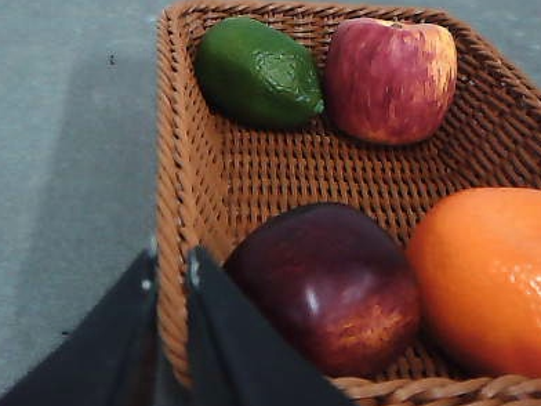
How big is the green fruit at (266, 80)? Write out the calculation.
True span: about 8.1 cm
Endpoints: (199, 47), (321, 108)
Span in pixels = sqrt((321 - 199)^2 + (108 - 47)^2) = 136 px
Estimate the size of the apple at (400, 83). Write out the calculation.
True span: about 6.9 cm
Endpoints: (324, 76), (454, 88)
Span in pixels = sqrt((454 - 324)^2 + (88 - 76)^2) = 131 px
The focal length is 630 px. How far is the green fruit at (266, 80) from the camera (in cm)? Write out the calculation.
Distance from the camera = focal length * true span / span in pixels = 630 * 8.1 / 136 = 37.5 cm
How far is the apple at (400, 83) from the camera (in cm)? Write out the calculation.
Distance from the camera = focal length * true span / span in pixels = 630 * 6.9 / 131 = 33.2 cm
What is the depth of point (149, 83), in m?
0.446
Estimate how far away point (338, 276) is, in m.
0.200
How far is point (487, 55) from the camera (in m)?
0.361
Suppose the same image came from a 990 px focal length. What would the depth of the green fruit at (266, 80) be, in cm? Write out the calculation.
Distance from the camera = focal length * true span / span in pixels = 990 * 8.1 / 136 = 59.0 cm
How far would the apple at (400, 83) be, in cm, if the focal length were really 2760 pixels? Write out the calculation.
Distance from the camera = focal length * true span / span in pixels = 2760 * 6.9 / 131 = 145.4 cm
